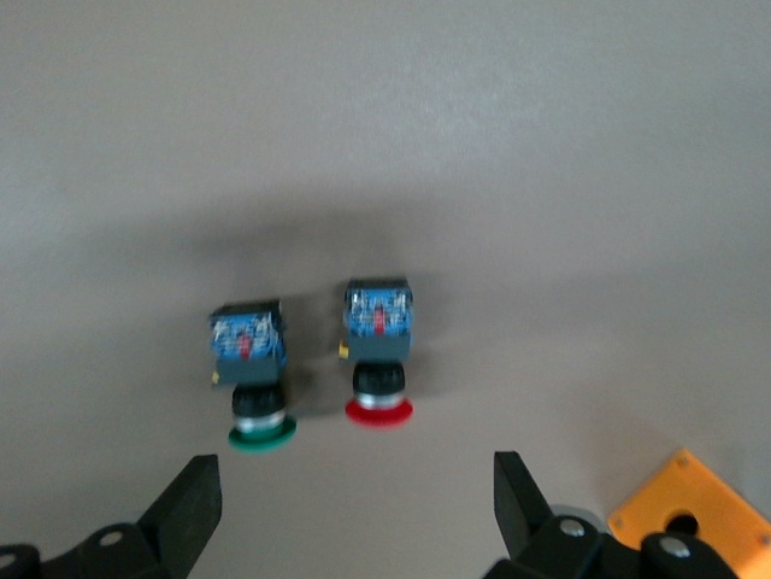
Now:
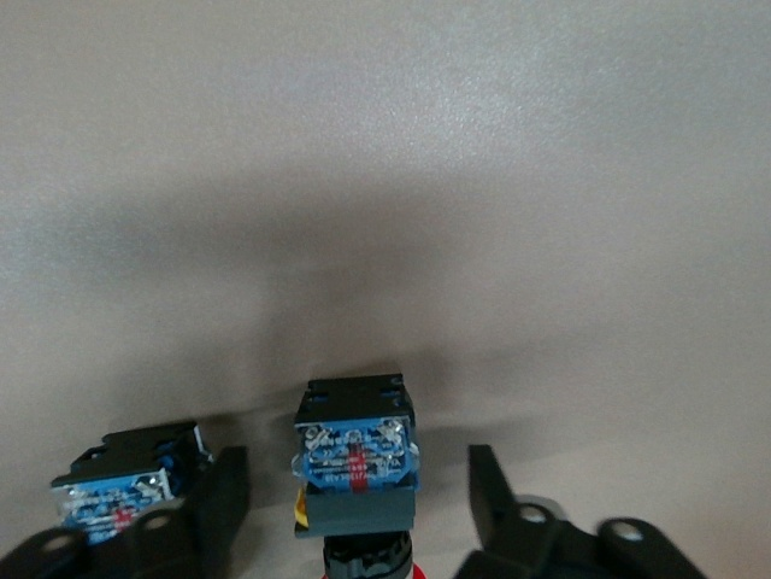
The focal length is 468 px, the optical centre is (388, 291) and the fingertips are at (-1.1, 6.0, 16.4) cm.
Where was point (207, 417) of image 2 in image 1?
[287, 296]
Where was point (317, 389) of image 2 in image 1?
[356, 281]
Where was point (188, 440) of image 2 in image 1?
[276, 308]
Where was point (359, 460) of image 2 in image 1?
[380, 317]
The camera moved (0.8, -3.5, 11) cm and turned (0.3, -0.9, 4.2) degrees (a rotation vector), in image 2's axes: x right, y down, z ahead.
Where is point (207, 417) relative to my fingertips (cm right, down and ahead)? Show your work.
Match in image 1: (287, 296)
Lens distortion: small
With the camera's turn undone = (287, 296) rotated by (-0.3, 0.9, -4.2) degrees = (295, 306)
Shift in y = 306 - 417 = -111 px
Pixels from centre = 306 - 291 = 15 px
Depth = (focal length * move down - pixels from centre * move ahead) / shift = (468 * (-3.5) - 15 * 11) / (-111) = (-1638 - 165) / (-111) = -1803 / (-111) = 16.2 cm
Right of the camera = (x - centre x) * depth / focal length = (207 - 388) * 16.2 / 468 = -6.3 cm
Down from the camera = (y - centre y) * depth / focal length = (417 - 291) * 16.2 / 468 = 4.4 cm
Offset = (right, down, depth) - fingertips = (-6.3, 4.4, 16.2) - (-1.1, 6.0, 16.4) = (-5.2, -1.6, -0.2) cm
Between the fingers? no
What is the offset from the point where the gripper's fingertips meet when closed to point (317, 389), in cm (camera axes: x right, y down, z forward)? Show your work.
Match in image 1: (356, 281)
Lens distortion: small
With the camera's turn undone = (356, 281) rotated by (-0.3, 0.9, -4.2) degrees = (363, 286)
Shift in y = 286 - 389 = -103 px
Pixels from centre = 286 - 291 = -5 px
Depth = (focal length * move down - pixels from centre * move ahead) / shift = (468 * (-3.5) - (-5) * 11) / (-103) = (-1638 - (-55)) / (-103) = -1583 / (-103) = 15.4 cm
Right of the camera = (x - centre x) * depth / focal length = (317 - 388) * 15.4 / 468 = -2.3 cm
Down from the camera = (y - centre y) * depth / focal length = (389 - 291) * 15.4 / 468 = 3.2 cm
Offset = (right, down, depth) - fingertips = (-2.3, 3.2, 15.4) - (-1.1, 6.0, 16.4) = (-1.2, -2.8, -1.0) cm
Between the fingers? no
